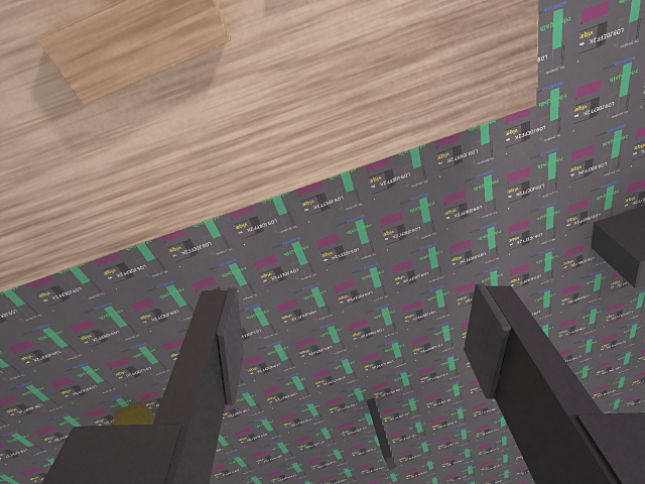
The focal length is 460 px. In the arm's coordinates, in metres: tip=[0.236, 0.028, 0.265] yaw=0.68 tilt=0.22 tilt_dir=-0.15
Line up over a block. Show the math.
Block: at (132, 42)
Spot straight below the gripper: (264, 42)
Gap right in the image ~ -0.079 m
Gap up in the image ~ 0.009 m
Image right, in the arm's axes = (cos(yaw), sin(yaw)) = (cos(0.68), sin(0.68)) = (0.778, 0.629)
Image up, in the arm's axes = (-sin(yaw), cos(yaw)) = (-0.629, 0.778)
Move = gap right * image right + gap up * image up = -0.079 * (0.778, 0.629) + 0.009 * (-0.629, 0.778) = (-0.067, -0.043) m
Goal = tip + move = (0.236, 0.028) + (-0.067, -0.043) = (0.169, -0.015) m
Length of the move = sqrt((-0.067)**2 + (-0.043)**2) = 0.080 m
Lined up to begin with (within 0.02 m)? 0.080 >= 0.02, so no
